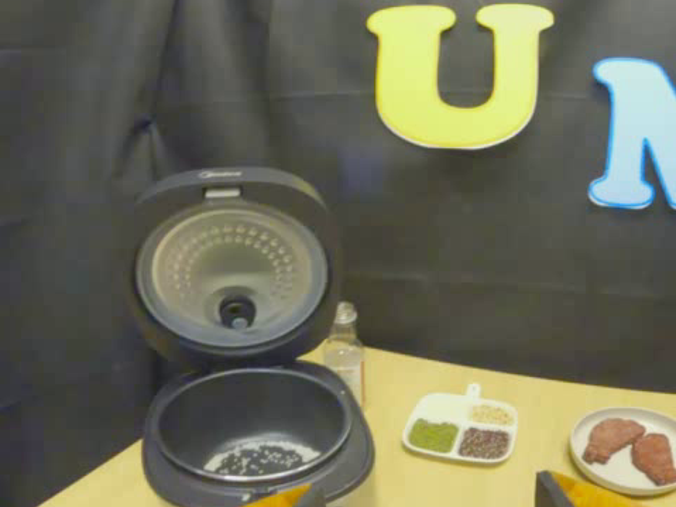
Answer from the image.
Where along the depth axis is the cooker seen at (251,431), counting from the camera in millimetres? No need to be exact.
552 mm
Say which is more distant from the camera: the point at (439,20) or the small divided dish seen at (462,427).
the point at (439,20)
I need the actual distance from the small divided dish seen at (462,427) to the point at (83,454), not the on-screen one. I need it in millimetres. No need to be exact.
897 mm
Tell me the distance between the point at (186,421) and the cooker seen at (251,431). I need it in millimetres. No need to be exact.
97 mm
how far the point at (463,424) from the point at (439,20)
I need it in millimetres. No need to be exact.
837 mm
